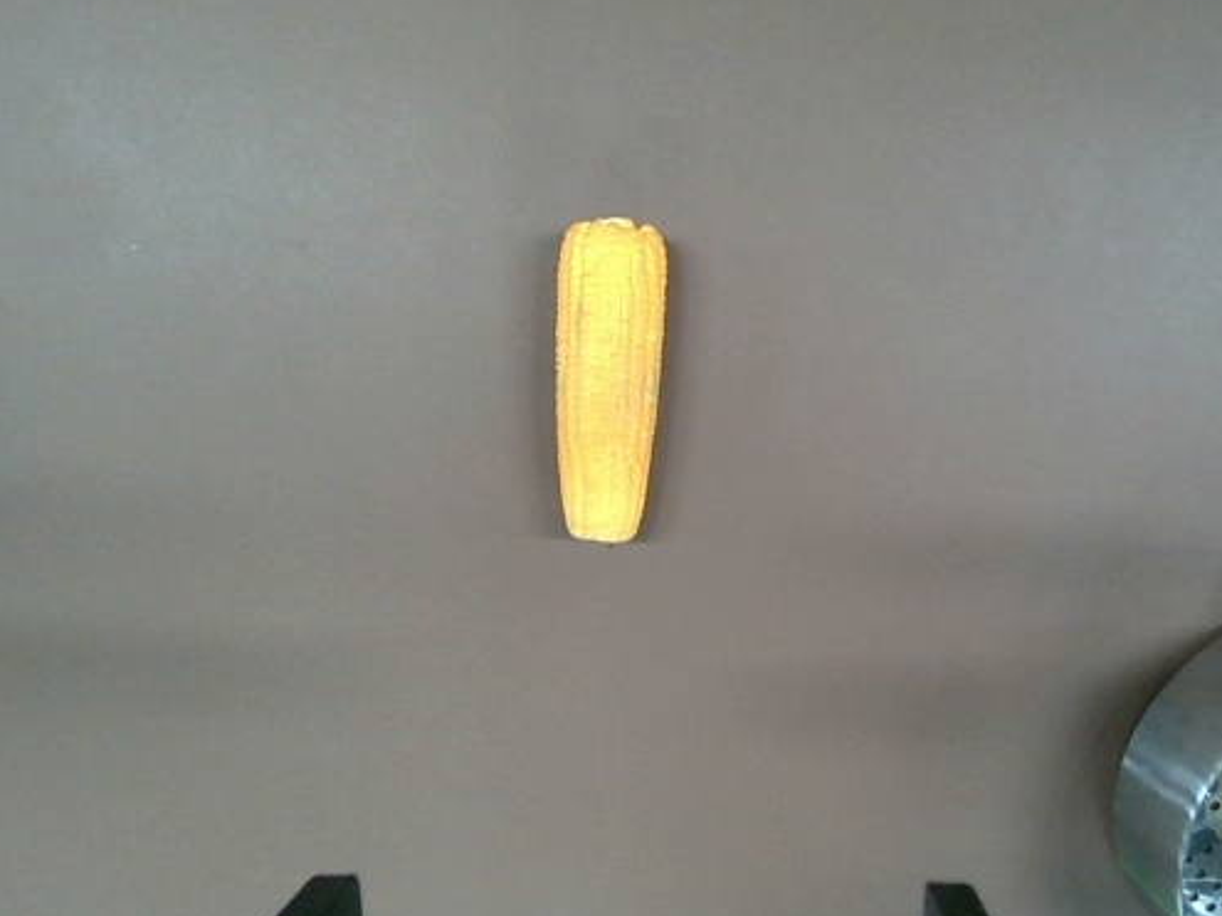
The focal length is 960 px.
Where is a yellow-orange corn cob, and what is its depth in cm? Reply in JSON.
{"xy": [613, 258], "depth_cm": 43.5}
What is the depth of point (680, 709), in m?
0.539
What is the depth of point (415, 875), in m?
0.554
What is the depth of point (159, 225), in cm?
46.1
